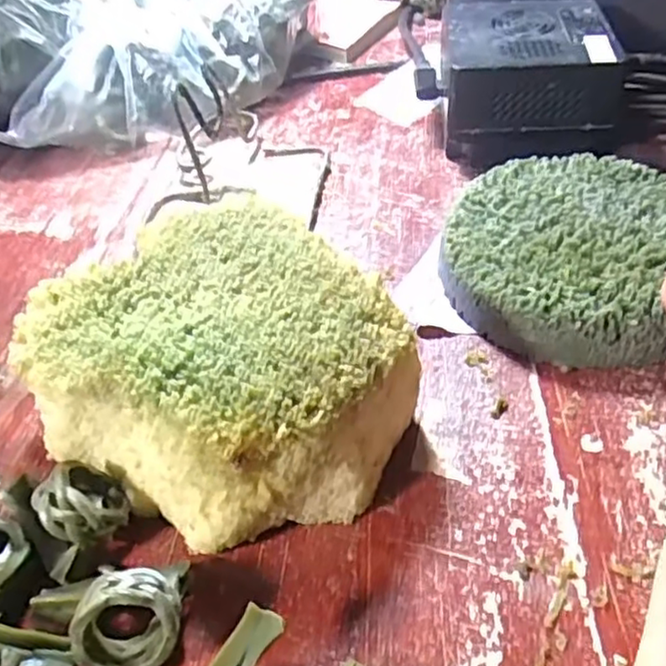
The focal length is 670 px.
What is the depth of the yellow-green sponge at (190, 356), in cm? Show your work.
Edges: (9, 363), (419, 363)
Real size ≈ 12.8 cm
Size in pixels = 419 - 9 = 410 px
Depth = focal length × real size / size in pixels = 670 × 12.8 / 410 = 20.9 cm
